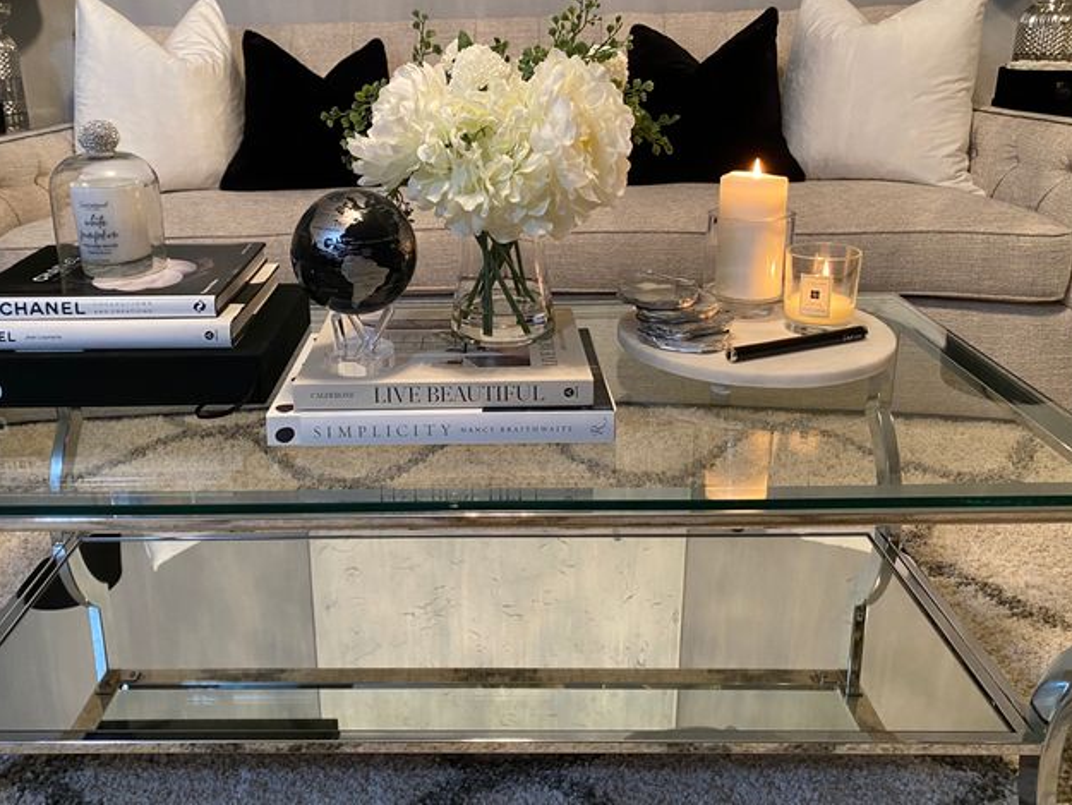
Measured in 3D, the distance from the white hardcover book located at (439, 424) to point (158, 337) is 0.31 metres.
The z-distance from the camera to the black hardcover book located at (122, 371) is 1.42 metres.
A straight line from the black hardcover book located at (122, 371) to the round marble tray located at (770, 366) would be 0.65 metres long.
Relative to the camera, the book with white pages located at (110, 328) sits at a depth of 1.44 metres.
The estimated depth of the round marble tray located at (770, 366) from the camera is 1.45 metres.
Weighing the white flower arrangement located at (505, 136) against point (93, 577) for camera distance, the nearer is the white flower arrangement located at (505, 136).
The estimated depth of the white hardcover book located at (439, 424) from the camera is 1.34 metres.
